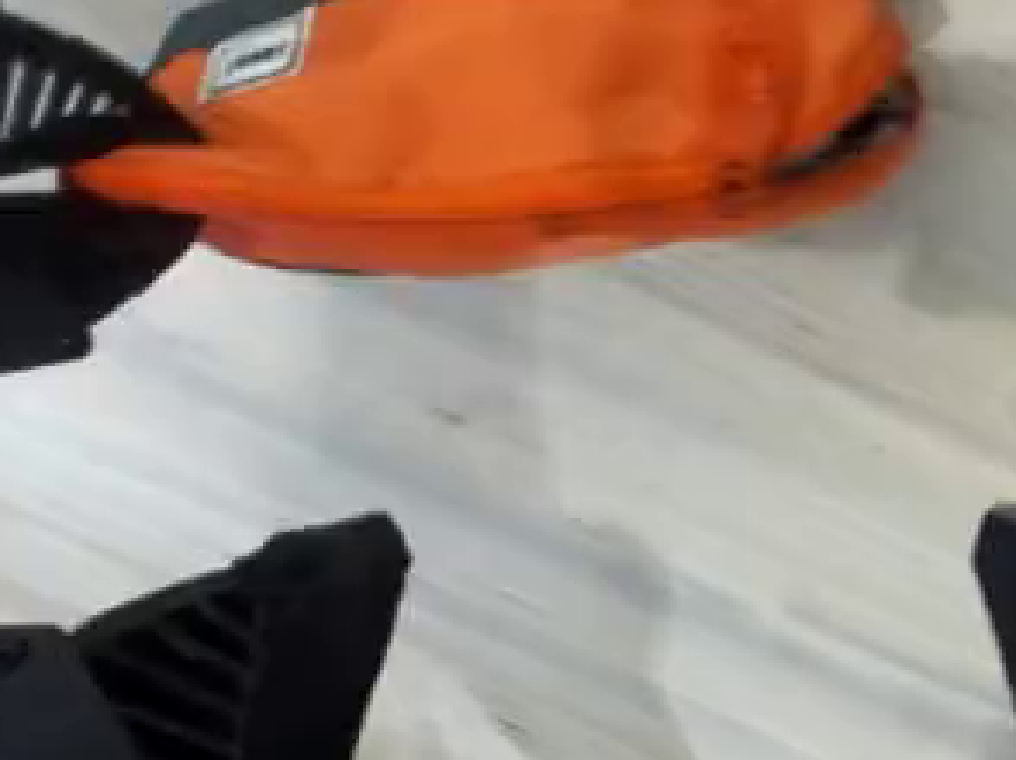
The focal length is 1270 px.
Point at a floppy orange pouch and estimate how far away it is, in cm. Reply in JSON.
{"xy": [613, 84], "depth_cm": 27.8}
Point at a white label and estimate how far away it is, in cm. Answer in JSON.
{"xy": [260, 57], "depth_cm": 33.7}
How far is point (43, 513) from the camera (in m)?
0.50
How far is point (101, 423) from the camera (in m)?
0.47
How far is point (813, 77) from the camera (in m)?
0.28
